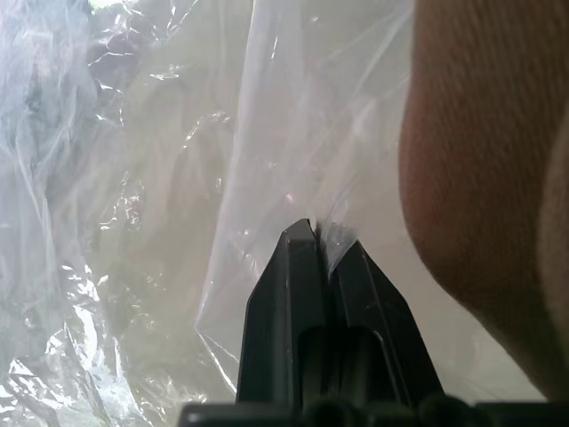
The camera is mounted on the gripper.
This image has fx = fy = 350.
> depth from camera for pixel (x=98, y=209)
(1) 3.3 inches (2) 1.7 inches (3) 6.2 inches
(3)
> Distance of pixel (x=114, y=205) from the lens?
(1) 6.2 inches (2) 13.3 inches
(1)
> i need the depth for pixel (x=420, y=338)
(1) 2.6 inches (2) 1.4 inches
(1)
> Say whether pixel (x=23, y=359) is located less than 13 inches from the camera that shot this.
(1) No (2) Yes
(2)
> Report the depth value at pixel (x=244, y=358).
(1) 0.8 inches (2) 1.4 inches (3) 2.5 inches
(3)
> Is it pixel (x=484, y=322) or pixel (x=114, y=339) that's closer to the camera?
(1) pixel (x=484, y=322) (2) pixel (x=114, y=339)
(1)
